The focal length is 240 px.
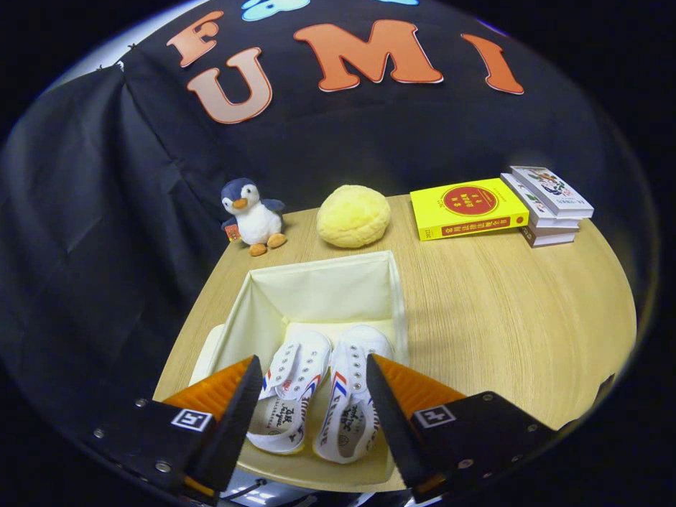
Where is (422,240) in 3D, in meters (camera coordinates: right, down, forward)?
(0.185, -0.034, 0.492)

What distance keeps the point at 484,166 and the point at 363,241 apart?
50.7cm

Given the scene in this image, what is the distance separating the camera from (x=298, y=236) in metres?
0.632

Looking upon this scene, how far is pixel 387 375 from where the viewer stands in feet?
0.362

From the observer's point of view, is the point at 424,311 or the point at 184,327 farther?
the point at 184,327

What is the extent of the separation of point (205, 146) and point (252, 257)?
1.772 feet

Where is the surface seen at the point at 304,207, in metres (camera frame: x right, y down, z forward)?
(-0.118, -0.193, 0.843)

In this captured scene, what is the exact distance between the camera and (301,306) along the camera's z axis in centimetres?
34.6

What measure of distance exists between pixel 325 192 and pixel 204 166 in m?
0.484

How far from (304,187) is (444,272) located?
0.569m

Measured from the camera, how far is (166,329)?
2.460ft

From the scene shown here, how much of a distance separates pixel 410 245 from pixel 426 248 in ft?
0.118

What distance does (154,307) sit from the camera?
716 millimetres

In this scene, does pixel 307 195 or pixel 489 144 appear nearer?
pixel 489 144

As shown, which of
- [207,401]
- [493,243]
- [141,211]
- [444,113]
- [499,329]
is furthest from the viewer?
[141,211]

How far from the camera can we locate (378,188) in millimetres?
734

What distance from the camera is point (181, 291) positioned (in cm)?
86.3

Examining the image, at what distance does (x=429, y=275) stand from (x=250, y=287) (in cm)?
31.4

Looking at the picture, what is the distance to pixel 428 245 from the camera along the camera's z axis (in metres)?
0.479

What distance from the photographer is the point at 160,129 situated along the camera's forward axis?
600mm

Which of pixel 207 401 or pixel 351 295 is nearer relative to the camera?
pixel 207 401

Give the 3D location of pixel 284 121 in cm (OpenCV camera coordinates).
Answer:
(-15.2, -47.1, 60.9)

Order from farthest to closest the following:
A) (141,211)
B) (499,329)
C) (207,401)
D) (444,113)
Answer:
1. (141,211)
2. (444,113)
3. (499,329)
4. (207,401)
